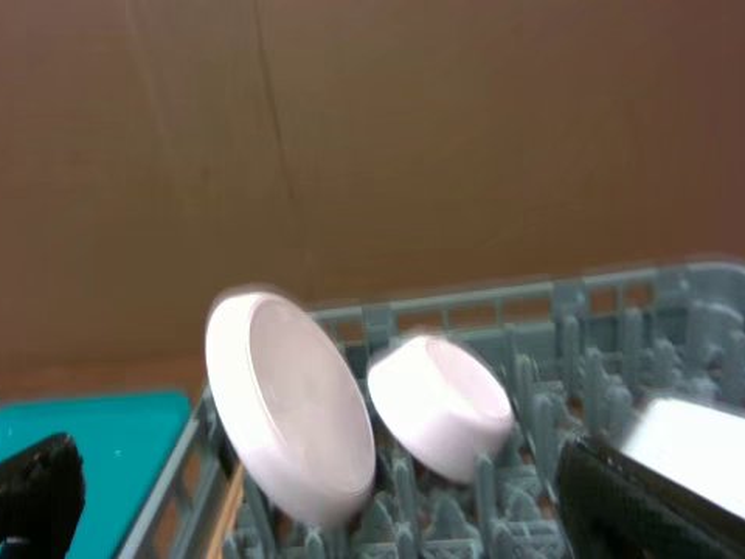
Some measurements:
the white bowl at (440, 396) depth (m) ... 0.36
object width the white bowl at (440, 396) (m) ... 0.11
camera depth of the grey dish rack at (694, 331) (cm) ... 47
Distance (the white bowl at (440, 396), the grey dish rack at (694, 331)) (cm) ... 30
